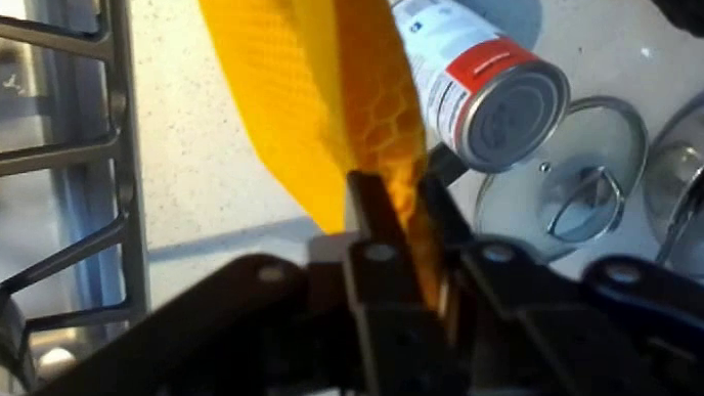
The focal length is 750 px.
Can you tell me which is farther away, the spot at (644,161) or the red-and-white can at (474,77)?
The spot at (644,161).

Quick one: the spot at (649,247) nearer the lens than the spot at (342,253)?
No.

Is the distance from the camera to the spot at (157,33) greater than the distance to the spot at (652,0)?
No.

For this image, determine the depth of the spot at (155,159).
0.473 meters.

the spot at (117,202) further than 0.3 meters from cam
Yes.

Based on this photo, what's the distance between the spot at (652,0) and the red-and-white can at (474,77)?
0.223 meters.

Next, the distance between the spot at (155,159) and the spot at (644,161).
0.459 meters.

